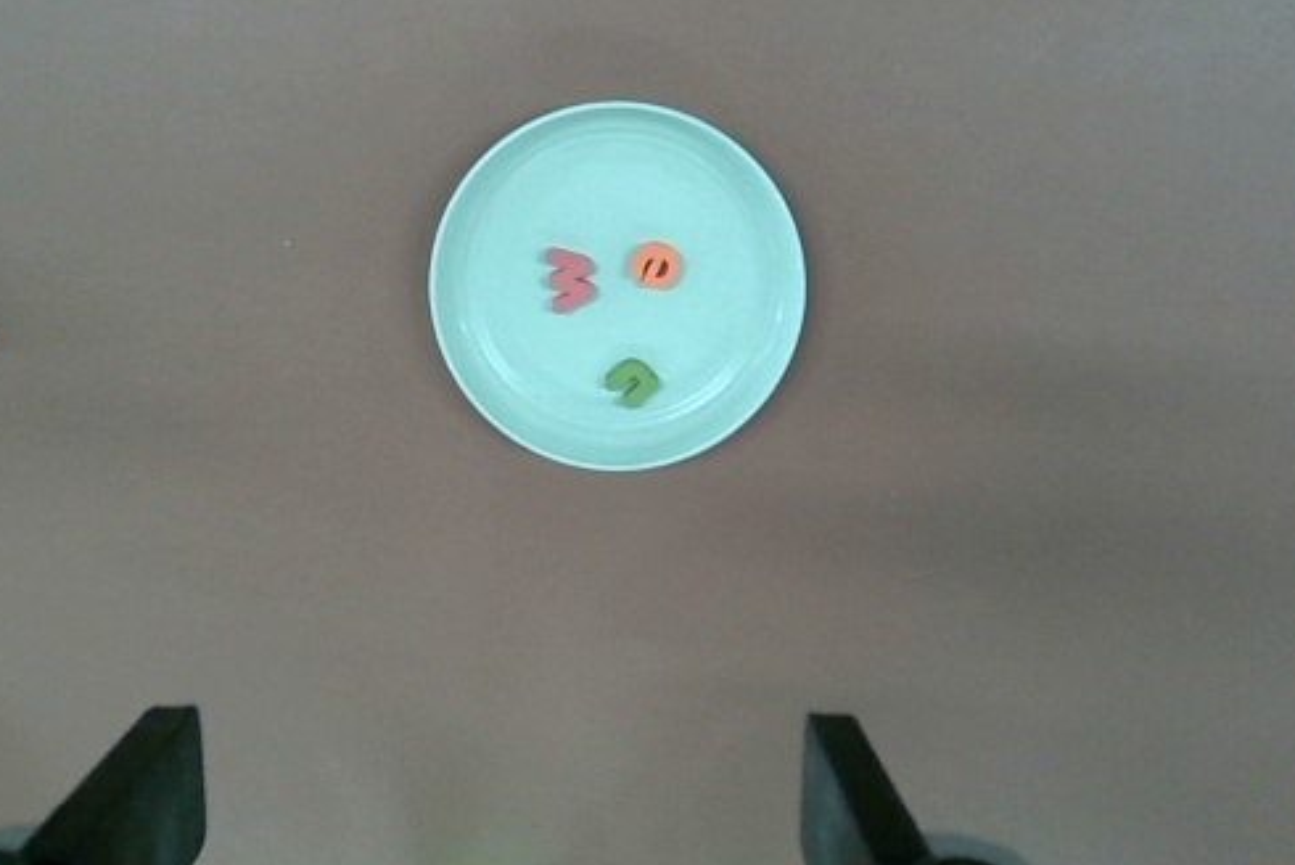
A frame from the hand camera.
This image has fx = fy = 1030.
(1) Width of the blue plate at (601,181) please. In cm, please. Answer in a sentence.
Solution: To fit around the blue plate at (601,181), the fingers should spread 19.8 cm.
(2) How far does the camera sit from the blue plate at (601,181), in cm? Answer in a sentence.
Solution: The blue plate at (601,181) has a depth from the camera of 54.3 cm.
